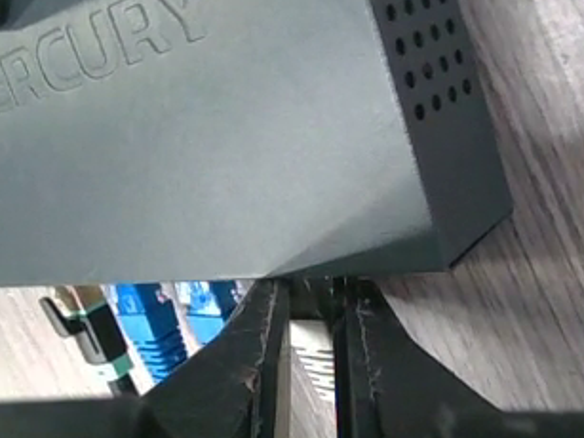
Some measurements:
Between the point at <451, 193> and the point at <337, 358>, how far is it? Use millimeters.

The real-world distance between the point at <337, 358> and the point at <451, 193> is approximately 43 millimeters.

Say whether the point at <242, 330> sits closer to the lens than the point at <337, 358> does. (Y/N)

Y

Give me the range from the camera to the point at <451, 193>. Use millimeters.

Looking through the camera, the point at <451, 193> is about 112 millimeters away.

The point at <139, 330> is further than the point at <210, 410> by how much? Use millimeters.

Compared with the point at <210, 410>, the point at <139, 330> is farther from the lens by 106 millimeters.

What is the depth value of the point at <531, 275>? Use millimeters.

The picture puts the point at <531, 275> at a depth of 130 millimeters.

